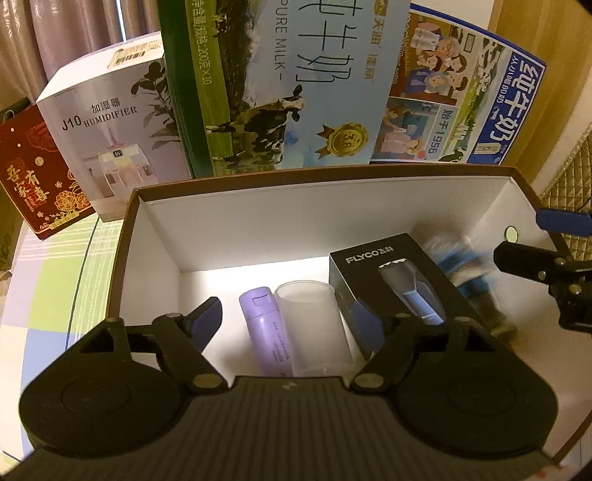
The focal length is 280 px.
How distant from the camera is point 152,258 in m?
0.186

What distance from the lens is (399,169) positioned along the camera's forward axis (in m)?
0.189

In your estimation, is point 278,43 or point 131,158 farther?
point 131,158

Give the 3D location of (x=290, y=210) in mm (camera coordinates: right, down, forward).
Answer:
(1, -18, 206)

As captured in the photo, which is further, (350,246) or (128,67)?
(350,246)

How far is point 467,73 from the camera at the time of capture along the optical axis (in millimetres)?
243

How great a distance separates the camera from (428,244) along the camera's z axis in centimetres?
25.9

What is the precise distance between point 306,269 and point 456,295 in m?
0.140

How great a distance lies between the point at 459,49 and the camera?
0.219 metres

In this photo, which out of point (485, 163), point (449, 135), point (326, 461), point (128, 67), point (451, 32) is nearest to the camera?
point (326, 461)

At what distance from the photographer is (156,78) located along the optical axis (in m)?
0.177

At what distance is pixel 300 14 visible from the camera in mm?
158

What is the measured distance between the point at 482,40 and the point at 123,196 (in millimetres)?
460

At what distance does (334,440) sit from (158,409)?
38mm

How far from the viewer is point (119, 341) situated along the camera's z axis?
7.2 cm

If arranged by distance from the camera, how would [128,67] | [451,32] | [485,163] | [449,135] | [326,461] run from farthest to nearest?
[485,163]
[449,135]
[451,32]
[128,67]
[326,461]

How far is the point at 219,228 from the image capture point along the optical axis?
210 mm

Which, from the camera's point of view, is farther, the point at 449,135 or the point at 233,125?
the point at 449,135

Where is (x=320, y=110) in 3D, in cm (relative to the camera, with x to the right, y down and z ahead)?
(2.9, -11.7, 23.9)

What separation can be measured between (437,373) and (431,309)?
0.421ft

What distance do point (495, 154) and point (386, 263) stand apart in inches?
13.40

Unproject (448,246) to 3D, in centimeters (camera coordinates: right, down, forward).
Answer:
(16.9, 1.2, 25.6)

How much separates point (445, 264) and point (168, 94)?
0.294 metres
